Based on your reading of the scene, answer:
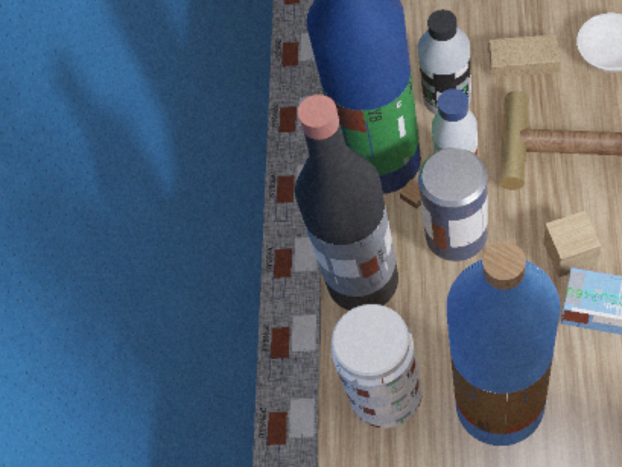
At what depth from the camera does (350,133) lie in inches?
39.53

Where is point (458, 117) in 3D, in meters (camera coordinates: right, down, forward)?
(0.144, -0.113, 0.979)

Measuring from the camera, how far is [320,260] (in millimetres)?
964

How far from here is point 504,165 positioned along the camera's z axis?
41.86 inches

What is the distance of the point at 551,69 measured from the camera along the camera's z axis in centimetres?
112.9

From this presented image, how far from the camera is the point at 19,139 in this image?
0.922m

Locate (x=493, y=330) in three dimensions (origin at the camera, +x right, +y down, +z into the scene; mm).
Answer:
(134, 71, 727)

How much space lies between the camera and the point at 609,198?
1.049 metres

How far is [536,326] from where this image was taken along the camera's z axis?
730 millimetres

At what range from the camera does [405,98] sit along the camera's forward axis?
97.7 centimetres

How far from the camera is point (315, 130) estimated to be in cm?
78.7
